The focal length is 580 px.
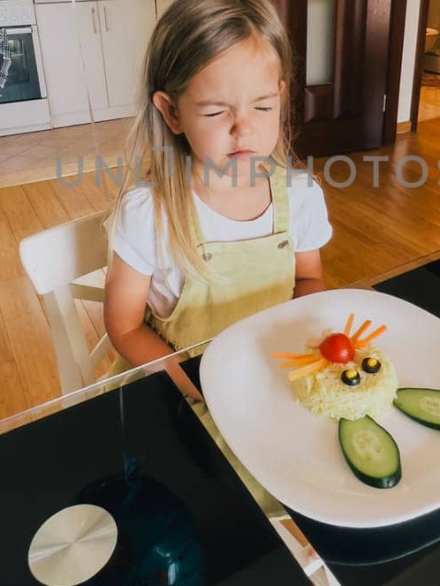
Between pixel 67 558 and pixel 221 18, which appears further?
pixel 221 18

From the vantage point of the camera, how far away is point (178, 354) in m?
0.82

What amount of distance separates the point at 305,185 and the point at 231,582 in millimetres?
663

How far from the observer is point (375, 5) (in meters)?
2.76

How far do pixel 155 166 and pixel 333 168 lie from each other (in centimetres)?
224

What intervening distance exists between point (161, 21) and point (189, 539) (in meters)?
0.71

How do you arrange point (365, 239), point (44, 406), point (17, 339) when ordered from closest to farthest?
point (44, 406)
point (17, 339)
point (365, 239)

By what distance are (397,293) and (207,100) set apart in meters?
0.43

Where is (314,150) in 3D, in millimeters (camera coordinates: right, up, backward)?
(528, 805, -3064)

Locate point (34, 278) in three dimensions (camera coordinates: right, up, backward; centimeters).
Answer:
(-30, 4, -98)

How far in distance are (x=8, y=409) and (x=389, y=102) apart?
2.54 m

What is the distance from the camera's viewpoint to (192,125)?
2.76 feet

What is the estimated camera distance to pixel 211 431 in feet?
2.34

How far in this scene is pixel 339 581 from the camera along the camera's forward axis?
1.84 ft

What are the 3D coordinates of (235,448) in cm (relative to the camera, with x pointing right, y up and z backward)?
(2, -15, -63)

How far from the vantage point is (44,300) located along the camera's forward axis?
97 centimetres

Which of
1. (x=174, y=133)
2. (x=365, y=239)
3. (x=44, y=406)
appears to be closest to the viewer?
(x=44, y=406)

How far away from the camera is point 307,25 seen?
2.77 metres

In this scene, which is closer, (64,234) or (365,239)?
(64,234)

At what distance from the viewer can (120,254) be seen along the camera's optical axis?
91cm

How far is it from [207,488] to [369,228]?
1913 millimetres

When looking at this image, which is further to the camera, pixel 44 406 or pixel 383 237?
pixel 383 237

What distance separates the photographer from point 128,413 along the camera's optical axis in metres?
0.76
